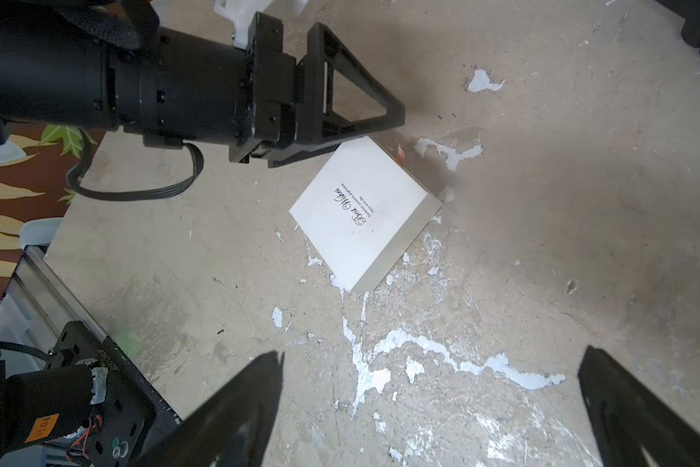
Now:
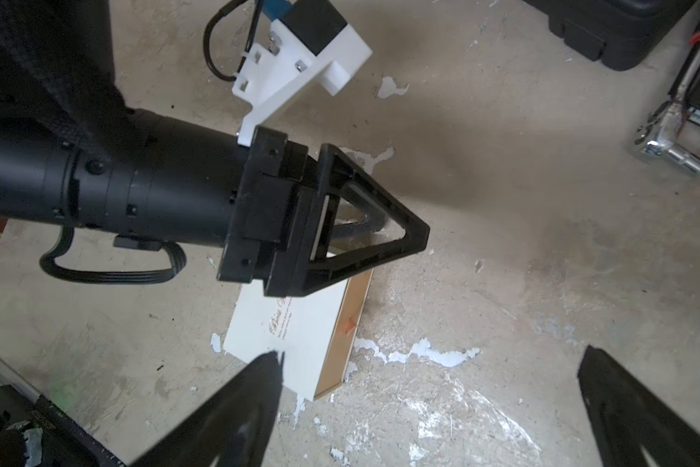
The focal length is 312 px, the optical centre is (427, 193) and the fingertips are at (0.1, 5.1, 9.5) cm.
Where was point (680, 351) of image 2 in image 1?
out of view
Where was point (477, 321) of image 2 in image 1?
[565, 346]
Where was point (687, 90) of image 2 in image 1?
out of view
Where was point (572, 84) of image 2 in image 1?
out of view
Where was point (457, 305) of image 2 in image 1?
[542, 324]
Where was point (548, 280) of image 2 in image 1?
[654, 315]
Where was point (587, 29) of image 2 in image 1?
out of view
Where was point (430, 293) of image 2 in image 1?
[512, 306]
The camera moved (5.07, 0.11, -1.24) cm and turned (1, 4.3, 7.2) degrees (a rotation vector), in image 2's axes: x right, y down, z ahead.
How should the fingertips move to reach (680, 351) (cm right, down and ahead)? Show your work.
Match in image 1: out of view, so can't triangulate
Depth by eye ≈ 18.5 cm
Right of the camera ≈ 15.0 cm
Down from the camera ≈ 8.8 cm
Offset = (right, down, depth) − fingertips = (15.0, 8.8, 18.5) − (0.1, 5.1, 9.5) = (14.9, 3.7, 9.0) cm
Between the fingers? no
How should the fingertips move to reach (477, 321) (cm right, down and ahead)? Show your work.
Match in image 1: (565, 346)
Lens distortion: small
Without the rotation = (565, 346) rotated by (-1, -4.3, -7.2) degrees = (557, 331)
Shift in x = 557 − 477 = 80 px
Pixels from centre = 557 − 427 = 130 px
Depth = (focal length × move right − pixels from centre × move ahead) / shift = (312 × 5.07 − 130 × (-1.24)) / 80 = (1581.84 − (-161.2)) / 80 = 1743.04 / 80 = 21.8 cm
Right of the camera ≈ 3.5 cm
Down from the camera ≈ 8.3 cm
Offset = (right, down, depth) − fingertips = (3.5, 8.3, 21.8) − (0.1, 5.1, 9.5) = (3.4, 3.2, 12.3) cm
Between the fingers? no
